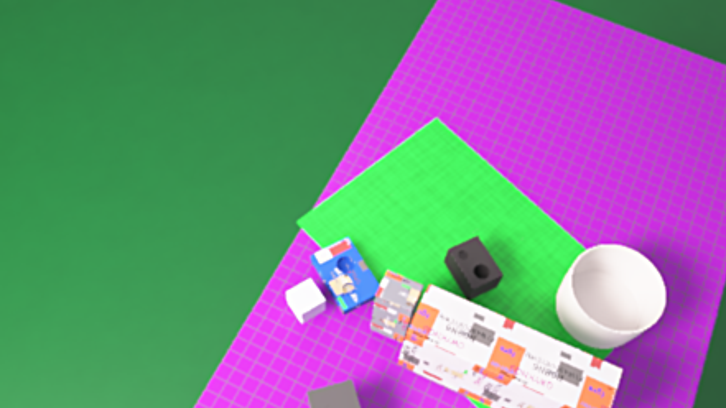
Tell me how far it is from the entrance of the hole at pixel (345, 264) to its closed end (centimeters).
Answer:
1 centimetre
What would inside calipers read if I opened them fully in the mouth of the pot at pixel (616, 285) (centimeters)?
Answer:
11 centimetres
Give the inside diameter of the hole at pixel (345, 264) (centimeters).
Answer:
2 centimetres
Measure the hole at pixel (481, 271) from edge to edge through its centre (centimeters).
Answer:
2 centimetres
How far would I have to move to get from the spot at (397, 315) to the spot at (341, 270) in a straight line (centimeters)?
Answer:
13 centimetres
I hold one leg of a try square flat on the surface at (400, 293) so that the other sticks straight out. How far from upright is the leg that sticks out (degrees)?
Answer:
1°
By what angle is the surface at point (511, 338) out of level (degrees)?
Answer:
0°
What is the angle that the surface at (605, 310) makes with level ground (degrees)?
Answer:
0°
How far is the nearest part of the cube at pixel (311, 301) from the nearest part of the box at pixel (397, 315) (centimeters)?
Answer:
6 centimetres
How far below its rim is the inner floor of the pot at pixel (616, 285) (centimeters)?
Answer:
6 centimetres
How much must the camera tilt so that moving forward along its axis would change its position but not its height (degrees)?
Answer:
59°
